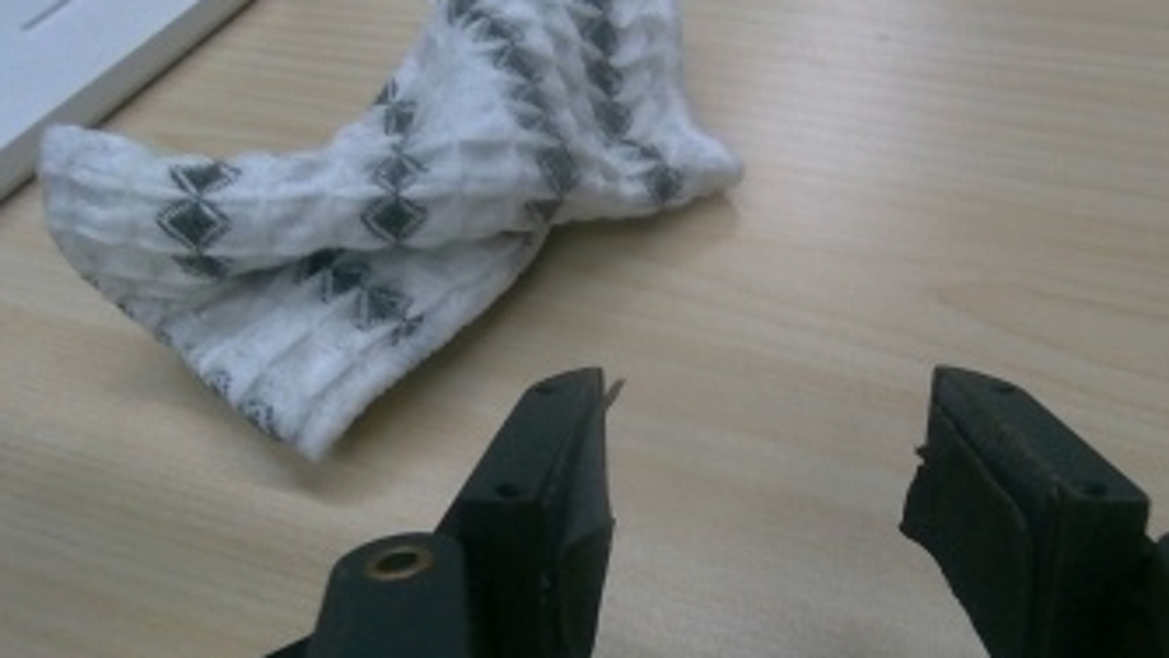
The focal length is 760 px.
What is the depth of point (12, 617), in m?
0.14
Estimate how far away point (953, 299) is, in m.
0.18
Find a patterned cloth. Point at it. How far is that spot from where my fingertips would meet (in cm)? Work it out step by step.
Where the fingertips would meet: at (759, 418), depth ≈ 11.2 cm
Patterned cloth: at (299, 264), depth ≈ 15.9 cm
Ahead = object depth - fingertip depth = 15.9 - 11.2 = 4.7 cm
Right of the fingertips ≈ -9.3 cm
Down from the fingertips ≈ -3.0 cm
Total distance = √(ahead² + right² + down²) = √(4.7² + (-9.3)² + (-3.0)²) = 10.8 cm
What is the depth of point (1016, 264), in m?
0.19
